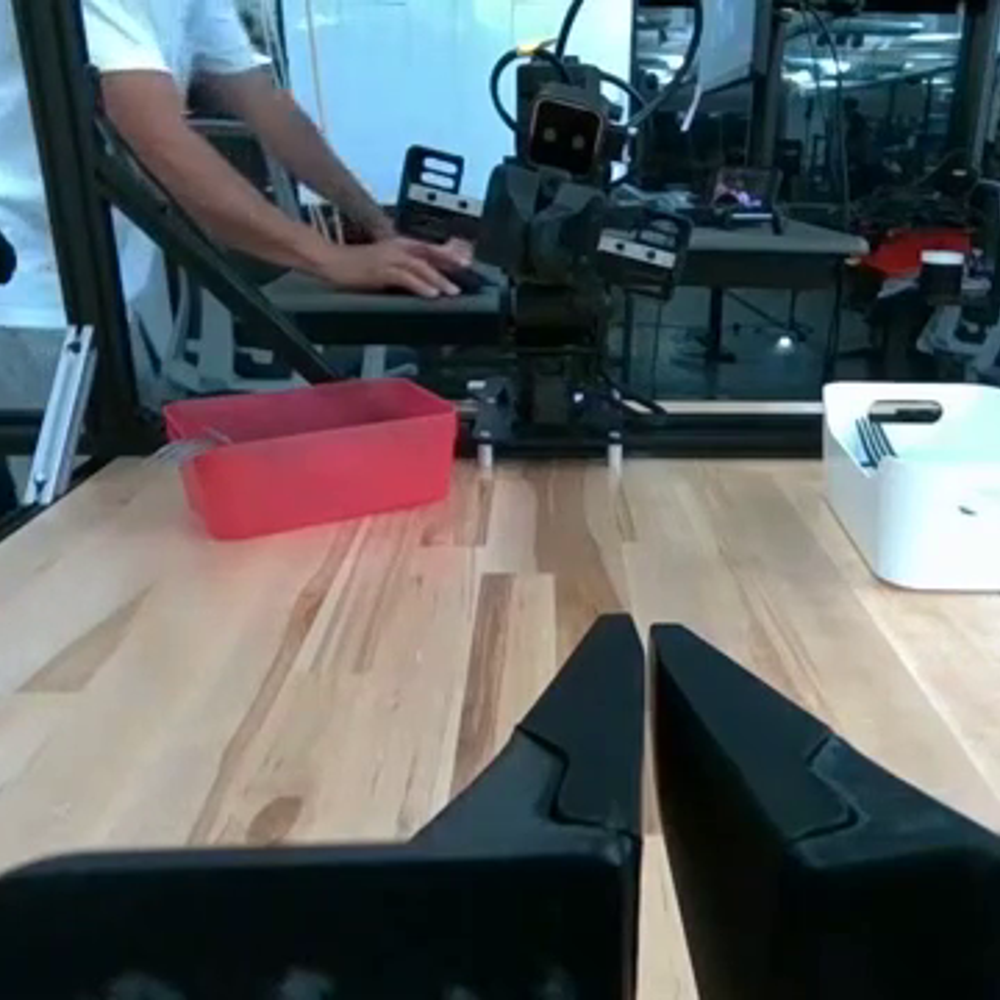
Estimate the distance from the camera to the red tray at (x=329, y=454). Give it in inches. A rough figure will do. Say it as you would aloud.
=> Twenty-four inches.
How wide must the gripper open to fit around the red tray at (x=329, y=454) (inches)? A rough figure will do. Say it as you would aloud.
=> Seven inches.
